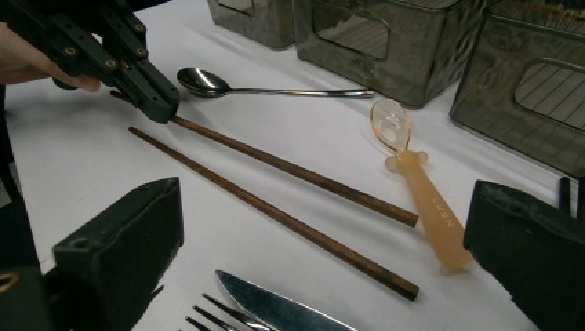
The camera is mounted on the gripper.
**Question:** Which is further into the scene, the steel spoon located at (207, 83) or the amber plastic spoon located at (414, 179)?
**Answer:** Looks like the steel spoon.

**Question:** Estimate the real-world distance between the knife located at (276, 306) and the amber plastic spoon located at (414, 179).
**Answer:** ~10.6 cm

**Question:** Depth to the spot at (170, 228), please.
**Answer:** Estimated at 7.9 cm.

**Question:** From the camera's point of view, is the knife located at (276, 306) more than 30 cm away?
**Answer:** No

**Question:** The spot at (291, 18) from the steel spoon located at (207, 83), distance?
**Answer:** 11.8 cm

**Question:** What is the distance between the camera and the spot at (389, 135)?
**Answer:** Roughly 22.0 cm.

